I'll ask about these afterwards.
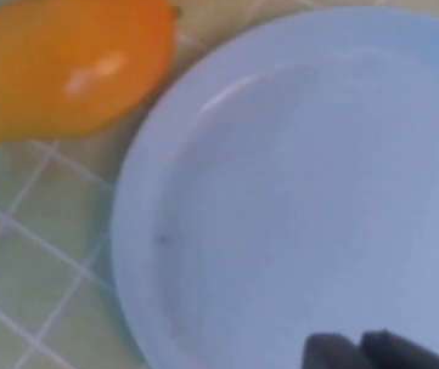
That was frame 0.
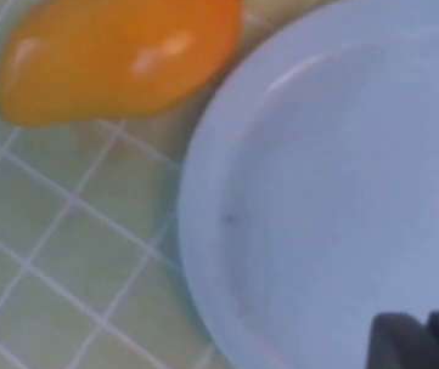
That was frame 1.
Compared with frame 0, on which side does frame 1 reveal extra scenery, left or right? left
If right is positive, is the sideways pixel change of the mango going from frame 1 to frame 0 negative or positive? negative
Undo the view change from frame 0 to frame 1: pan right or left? right
